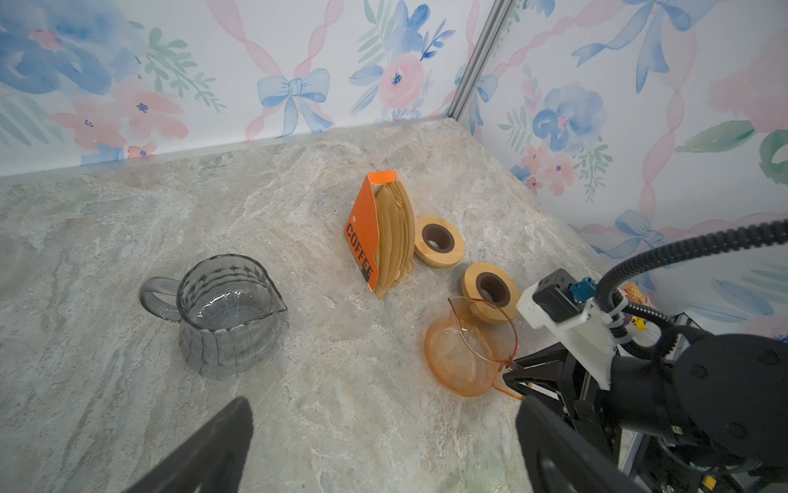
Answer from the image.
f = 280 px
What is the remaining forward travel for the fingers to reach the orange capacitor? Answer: Not found.
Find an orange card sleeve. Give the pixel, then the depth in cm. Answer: x=362, y=226, 40.1cm
